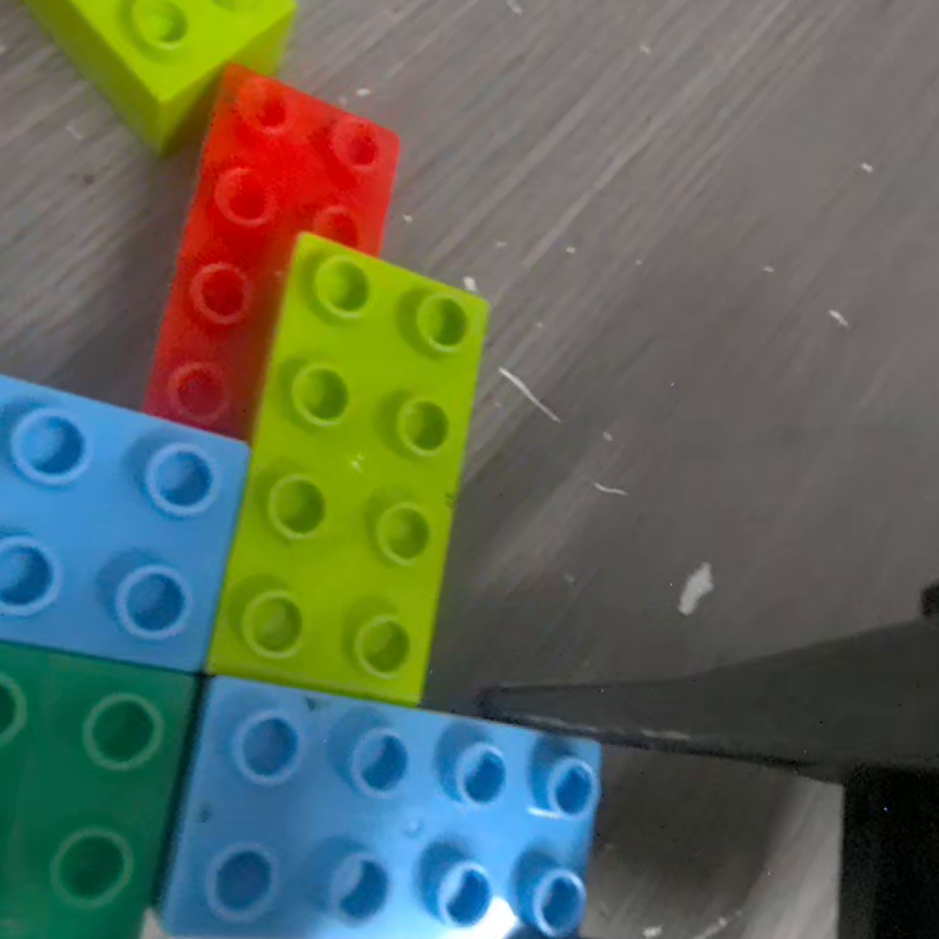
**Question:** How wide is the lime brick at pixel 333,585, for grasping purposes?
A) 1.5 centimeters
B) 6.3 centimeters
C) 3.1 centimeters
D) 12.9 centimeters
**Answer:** C) 3.1 centimeters

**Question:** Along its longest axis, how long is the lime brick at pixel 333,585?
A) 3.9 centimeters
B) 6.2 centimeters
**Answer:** B) 6.2 centimeters

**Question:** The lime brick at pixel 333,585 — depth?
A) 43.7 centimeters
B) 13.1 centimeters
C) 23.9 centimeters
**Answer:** B) 13.1 centimeters

